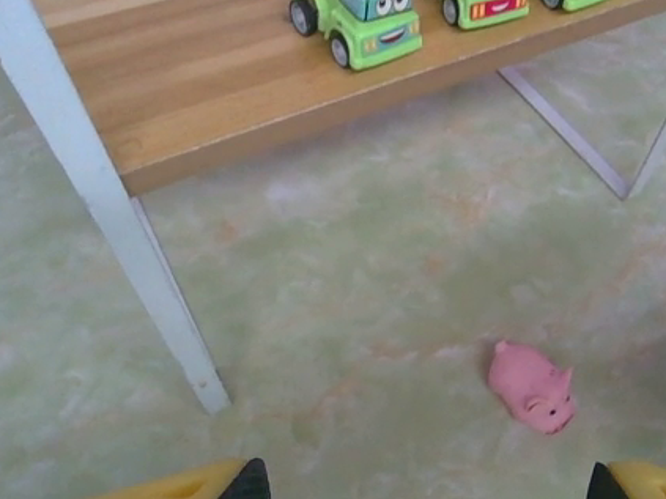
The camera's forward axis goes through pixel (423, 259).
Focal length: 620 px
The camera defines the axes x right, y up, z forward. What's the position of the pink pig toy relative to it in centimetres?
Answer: (5.1, -6.1, 29.8)
